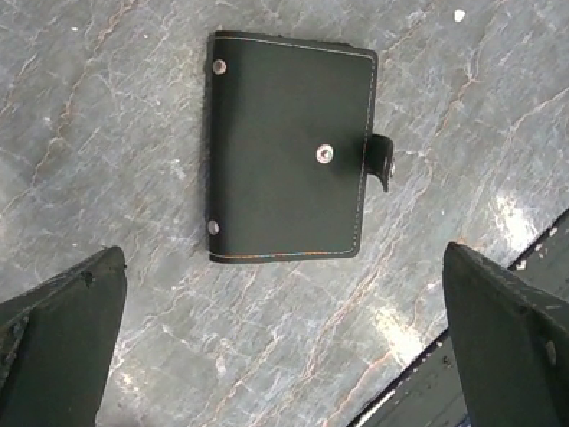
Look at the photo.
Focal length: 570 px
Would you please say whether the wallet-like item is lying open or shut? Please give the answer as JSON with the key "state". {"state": "shut"}
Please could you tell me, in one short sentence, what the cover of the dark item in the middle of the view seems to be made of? It seems to be made of leather or imitation leather.
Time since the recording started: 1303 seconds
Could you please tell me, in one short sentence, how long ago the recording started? The recording started 1303 seconds ago.
Measured side to side, is the closed flat black wallet at (294, 146) larger than 5.3 cm? Yes or no? Yes.
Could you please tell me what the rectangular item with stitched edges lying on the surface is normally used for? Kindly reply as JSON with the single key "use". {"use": "holding cards, cash or small papers"}
